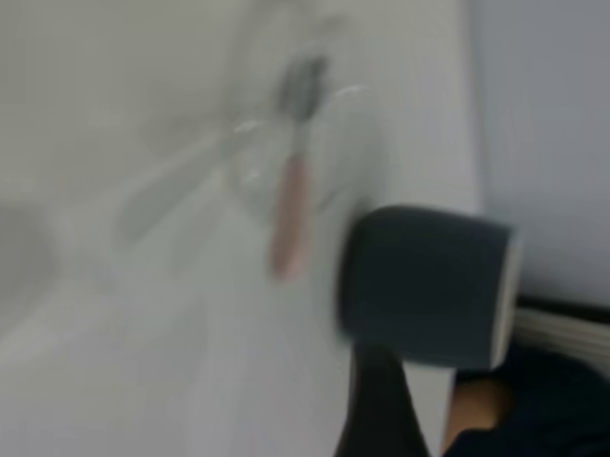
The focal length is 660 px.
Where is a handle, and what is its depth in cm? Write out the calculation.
Position in the image: (289, 244)
Opposite edges: (288, 278), (292, 156)
Span in the image = √((292 - 288)² + (278 - 156)²) = 122 px
Actual span ≈ 5.7 cm
Distance from the camera = focal length · actual span / span in the image = 660 · 5.7 / 122 = 30.8 cm
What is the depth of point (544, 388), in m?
1.202
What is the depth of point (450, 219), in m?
0.377
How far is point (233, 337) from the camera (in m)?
0.266
